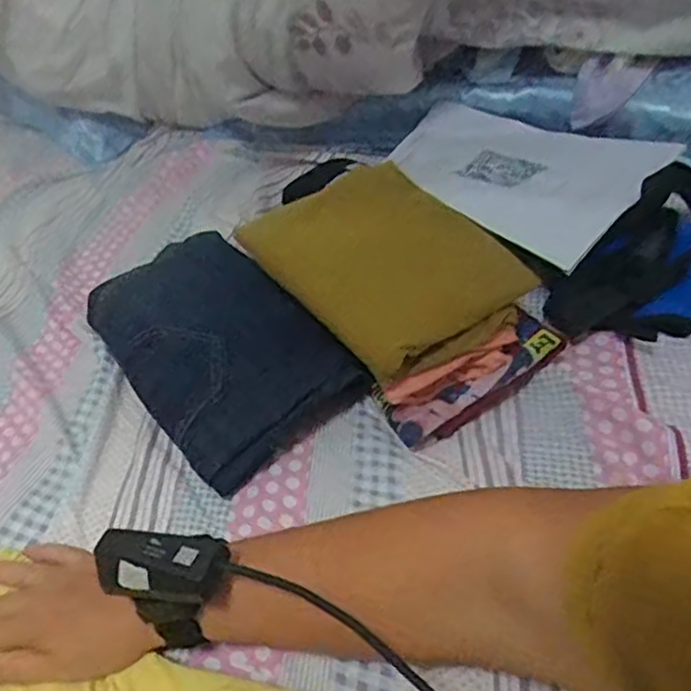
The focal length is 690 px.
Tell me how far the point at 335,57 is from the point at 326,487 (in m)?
0.420

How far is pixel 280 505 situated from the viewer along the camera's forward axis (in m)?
0.497

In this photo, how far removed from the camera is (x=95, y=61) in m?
0.848

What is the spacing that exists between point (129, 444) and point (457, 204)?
389 millimetres

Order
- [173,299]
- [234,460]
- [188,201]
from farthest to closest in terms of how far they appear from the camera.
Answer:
[188,201] → [173,299] → [234,460]

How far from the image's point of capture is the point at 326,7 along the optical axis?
2.060 feet

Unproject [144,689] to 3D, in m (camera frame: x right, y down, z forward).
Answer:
(-0.118, 0.201, 0.402)

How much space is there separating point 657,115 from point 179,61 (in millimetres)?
535

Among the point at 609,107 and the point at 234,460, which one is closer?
the point at 234,460

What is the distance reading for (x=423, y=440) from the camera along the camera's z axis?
1.675 ft

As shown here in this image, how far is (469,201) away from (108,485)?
0.419 meters

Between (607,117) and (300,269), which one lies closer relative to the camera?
(300,269)

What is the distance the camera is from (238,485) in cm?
51.2

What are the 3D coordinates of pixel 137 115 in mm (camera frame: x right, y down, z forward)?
(-271, -299, 892)

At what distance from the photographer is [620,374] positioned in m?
0.525

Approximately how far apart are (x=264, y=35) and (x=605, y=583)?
58.4 centimetres

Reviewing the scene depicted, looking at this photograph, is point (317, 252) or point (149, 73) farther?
point (149, 73)

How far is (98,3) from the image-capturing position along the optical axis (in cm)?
80.5

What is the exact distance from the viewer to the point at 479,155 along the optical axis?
68.5 cm

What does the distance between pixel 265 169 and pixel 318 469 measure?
470 mm

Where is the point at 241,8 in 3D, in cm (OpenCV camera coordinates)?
(-9.9, -32.1, 65.4)

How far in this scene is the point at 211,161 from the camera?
2.875 ft

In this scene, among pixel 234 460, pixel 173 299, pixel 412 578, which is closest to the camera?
pixel 412 578
